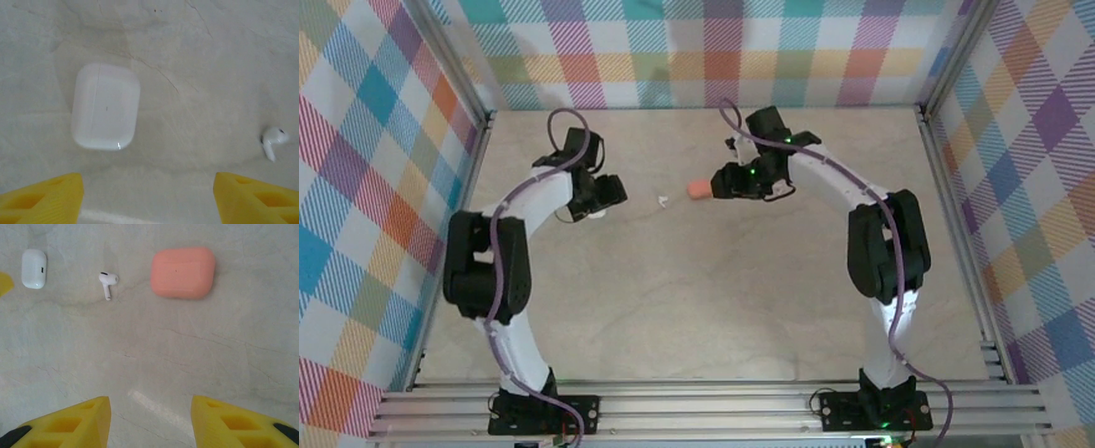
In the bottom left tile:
To line up on the salmon-pink charging case seen at x=183, y=272, the camera view shows the gripper should go up.
The arm's lateral step to align the jaws with the salmon-pink charging case seen at x=183, y=272 is 0.030 metres to the right.
Only counting the approach direction, the salmon-pink charging case seen at x=183, y=272 is forward of the fingertip plane by 0.101 metres.
